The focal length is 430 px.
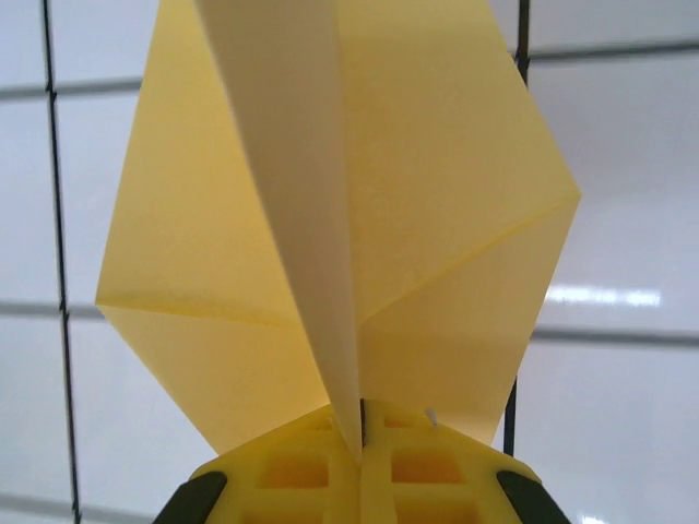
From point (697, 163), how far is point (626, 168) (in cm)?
2.2

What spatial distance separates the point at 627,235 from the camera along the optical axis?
0.496 ft

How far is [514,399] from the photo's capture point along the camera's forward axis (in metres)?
0.164

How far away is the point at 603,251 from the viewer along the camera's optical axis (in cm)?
15.3

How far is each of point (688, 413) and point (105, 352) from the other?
23.9 centimetres

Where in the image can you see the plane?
(416,198)

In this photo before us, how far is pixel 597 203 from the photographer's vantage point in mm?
152

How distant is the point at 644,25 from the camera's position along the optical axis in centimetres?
14.4

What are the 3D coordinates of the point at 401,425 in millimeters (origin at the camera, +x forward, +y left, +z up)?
(79, -10, -29)

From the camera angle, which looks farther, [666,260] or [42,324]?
[42,324]

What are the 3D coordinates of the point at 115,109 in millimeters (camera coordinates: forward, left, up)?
(186, 102, 68)

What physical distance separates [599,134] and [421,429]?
12.9cm

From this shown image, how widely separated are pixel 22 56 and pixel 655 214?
26.8 cm

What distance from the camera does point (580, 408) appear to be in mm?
160

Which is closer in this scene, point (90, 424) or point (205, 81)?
point (205, 81)

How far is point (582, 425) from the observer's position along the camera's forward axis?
160mm

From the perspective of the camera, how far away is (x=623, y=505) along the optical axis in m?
0.160
